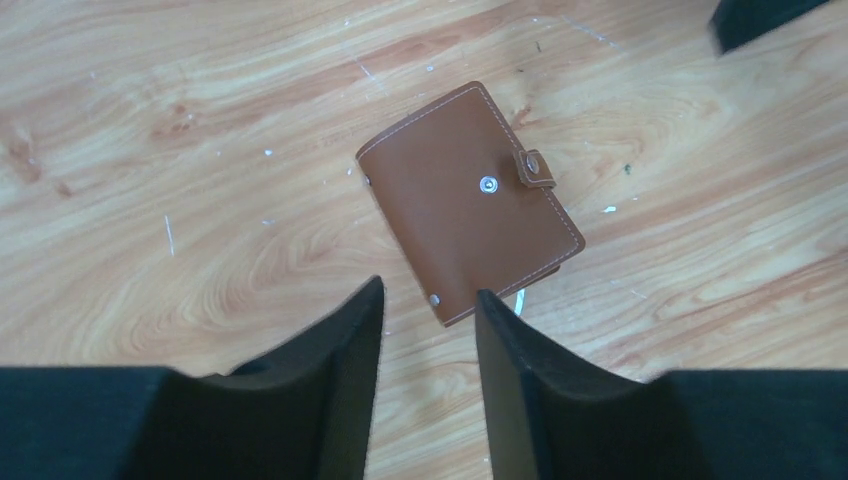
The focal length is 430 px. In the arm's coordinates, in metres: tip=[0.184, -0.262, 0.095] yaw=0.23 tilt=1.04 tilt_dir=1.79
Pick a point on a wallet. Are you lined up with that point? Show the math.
Wallet: pixel (487, 235)
Where the gripper would land if lowered vertically: (429, 305)
Offset right in the picture ≈ 0.029 m
Offset up in the picture ≈ 0.034 m
Picture right, in the arm's axes = (cos(yaw), sin(yaw)) = (cos(0.23), sin(0.23)) = (0.974, 0.228)
Picture up, in the arm's axes = (-sin(yaw), cos(yaw)) = (-0.228, 0.974)
Move = offset right × picture right + offset up × picture up = 0.029 × (0.974, 0.228) + 0.034 × (-0.228, 0.974) = (0.020, 0.040) m
Target = tip + move = (0.184, -0.262) + (0.020, 0.040) = (0.204, -0.222) m
Length of the move = √(0.020² + 0.040²) = 0.045 m
Lined up (within 0.02 m)? 0.045 ≥ 0.02, so no
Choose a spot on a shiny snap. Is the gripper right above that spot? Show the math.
Shiny snap: pixel (490, 182)
Where the gripper would land if lowered vertically: (429, 305)
Offset right in the picture ≈ 0.030 m
Offset up in the picture ≈ 0.061 m
Picture right, in the arm's axes = (cos(yaw), sin(yaw)) = (cos(0.23), sin(0.23)) = (0.974, 0.228)
Picture up, in the arm's axes = (-sin(yaw), cos(yaw)) = (-0.228, 0.974)
Move = offset right × picture right + offset up × picture up = 0.030 × (0.974, 0.228) + 0.061 × (-0.228, 0.974) = (0.015, 0.066) m
Target = tip + move = (0.184, -0.262) + (0.015, 0.066) = (0.199, -0.196) m
Length of the move = √(0.015² + 0.066²) = 0.068 m
Lined up (within 0.02 m)? 0.068 ≥ 0.02, so no
